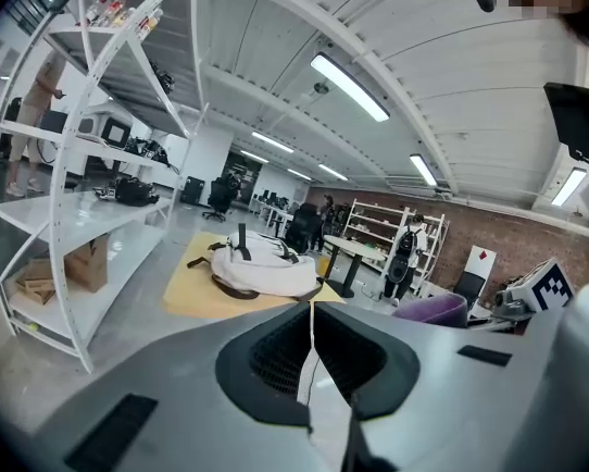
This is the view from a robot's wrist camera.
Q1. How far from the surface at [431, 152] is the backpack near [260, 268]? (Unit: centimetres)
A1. 326.4 cm

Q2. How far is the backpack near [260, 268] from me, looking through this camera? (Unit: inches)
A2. 19.9 in

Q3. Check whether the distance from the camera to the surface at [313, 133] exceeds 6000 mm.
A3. no

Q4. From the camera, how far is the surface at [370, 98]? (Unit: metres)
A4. 1.427 m

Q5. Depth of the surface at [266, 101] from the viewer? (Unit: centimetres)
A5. 249.1 cm

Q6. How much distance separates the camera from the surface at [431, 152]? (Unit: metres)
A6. 2.056 m

